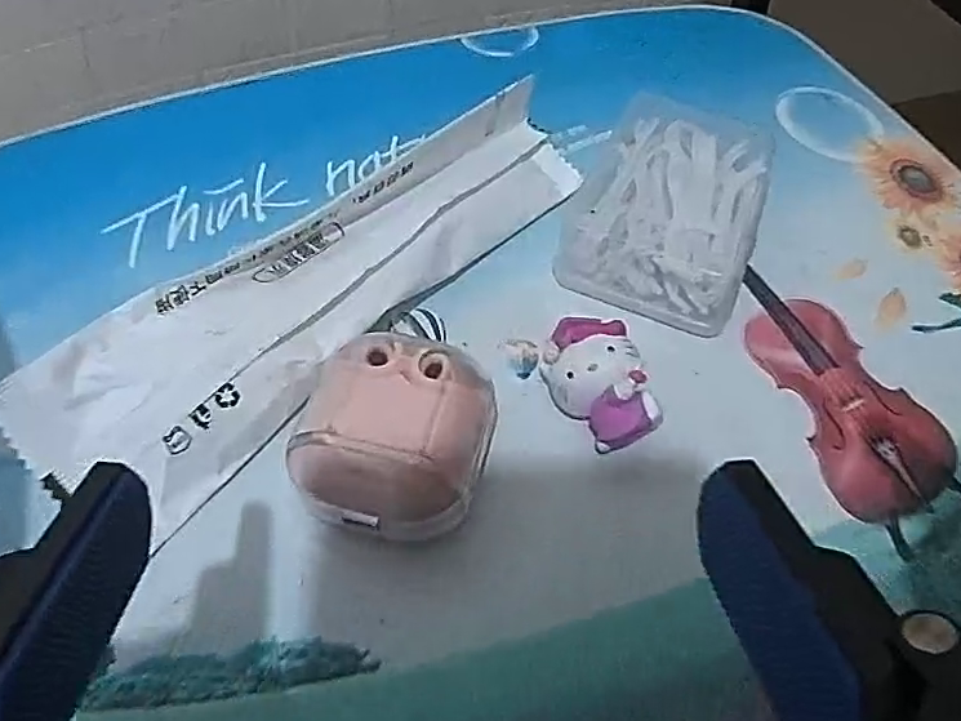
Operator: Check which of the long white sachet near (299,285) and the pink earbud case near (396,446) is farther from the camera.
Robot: The long white sachet
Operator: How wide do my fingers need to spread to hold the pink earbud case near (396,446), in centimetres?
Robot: 4.1 cm
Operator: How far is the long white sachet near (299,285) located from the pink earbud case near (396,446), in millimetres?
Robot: 57 mm
